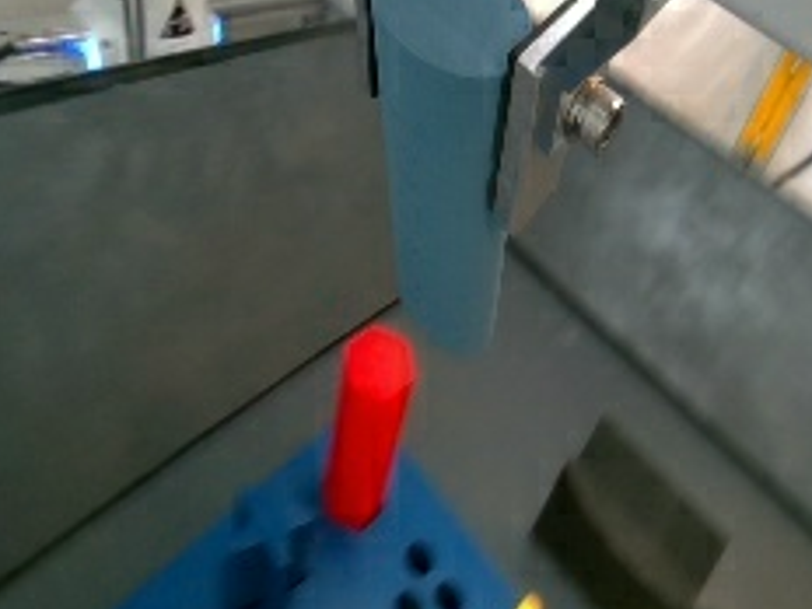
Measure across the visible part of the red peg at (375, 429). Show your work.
Actual size: about 3.9 cm
Edge pixels: (337, 420), (402, 436)
Size in the image = sqrt((402 - 337)^2 + (436 - 420)^2) = 67 px
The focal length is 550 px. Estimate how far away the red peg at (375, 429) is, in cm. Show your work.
Depth = focal length * actual size / size in the image = 550 * 3.9 / 67 = 32.0 cm
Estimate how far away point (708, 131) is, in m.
0.689
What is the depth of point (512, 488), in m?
0.466
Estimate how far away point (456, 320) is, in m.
0.172
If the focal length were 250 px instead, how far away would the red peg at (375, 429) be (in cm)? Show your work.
Depth = focal length * actual size / size in the image = 250 * 3.9 / 67 = 14.6 cm
